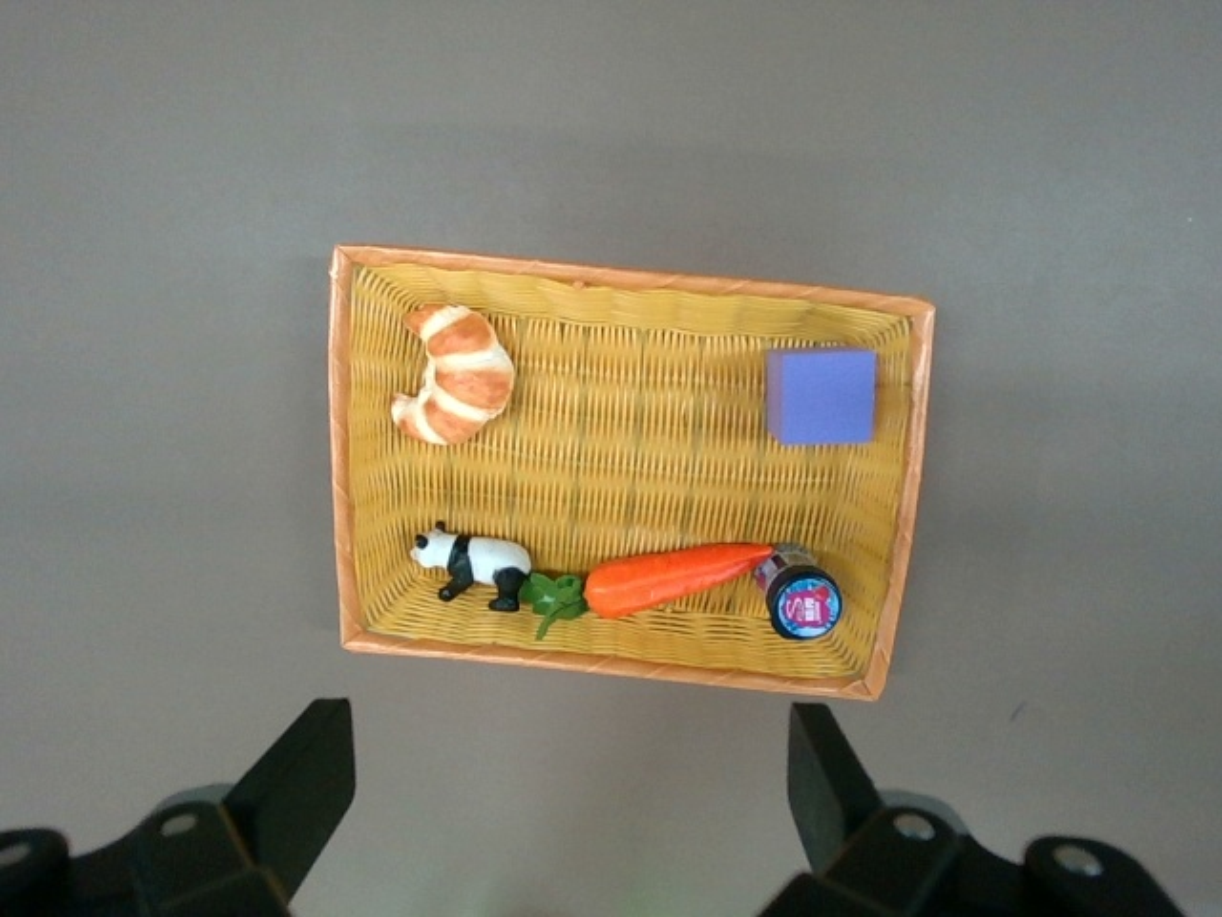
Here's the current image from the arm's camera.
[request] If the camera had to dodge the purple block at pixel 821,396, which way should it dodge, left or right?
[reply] Left.
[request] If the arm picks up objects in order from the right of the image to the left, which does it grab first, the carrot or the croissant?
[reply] The carrot.
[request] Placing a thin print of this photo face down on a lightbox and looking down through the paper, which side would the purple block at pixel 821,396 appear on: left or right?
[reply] Left.
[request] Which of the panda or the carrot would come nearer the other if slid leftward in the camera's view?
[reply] The carrot.
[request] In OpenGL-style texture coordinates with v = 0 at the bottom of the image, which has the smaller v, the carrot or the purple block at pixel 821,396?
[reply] The carrot.
